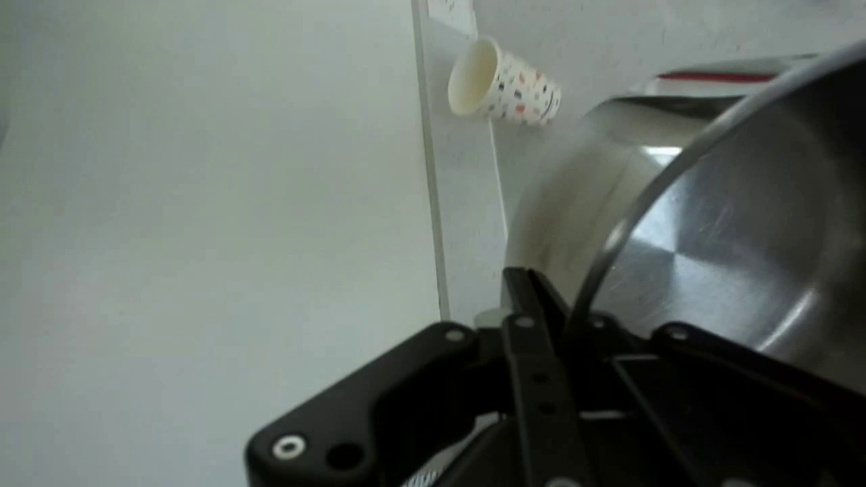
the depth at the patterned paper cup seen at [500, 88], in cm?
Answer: It's roughly 53.9 centimeters from the lens.
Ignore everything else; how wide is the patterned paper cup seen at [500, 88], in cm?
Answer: Best guess: 7.1 centimeters.
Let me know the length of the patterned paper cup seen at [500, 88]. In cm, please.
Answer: Around 13.1 centimeters, longest side.
